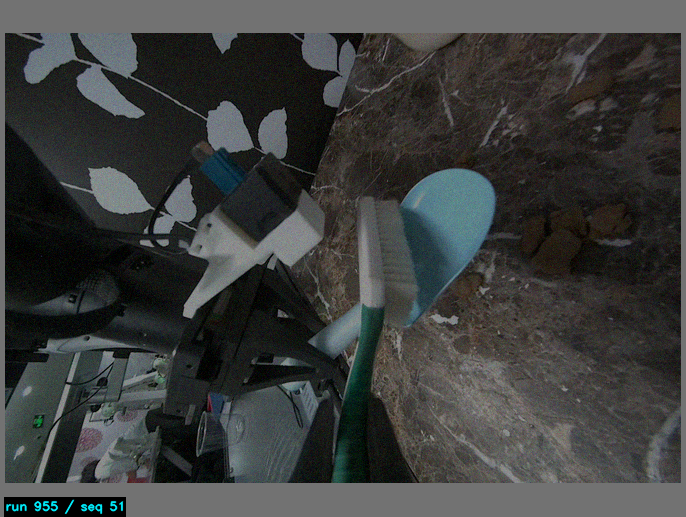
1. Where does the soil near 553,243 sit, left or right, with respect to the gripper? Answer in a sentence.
To line up with the soil near 553,243, the gripper must shift right.
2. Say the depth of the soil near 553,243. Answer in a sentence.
Looking through the camera, the soil near 553,243 is about 187 mm away.
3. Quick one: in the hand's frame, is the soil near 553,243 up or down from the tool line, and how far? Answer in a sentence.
For the arm to point straight at the soil near 553,243, its up/down shift in the gripper's own frame is 17 mm up.
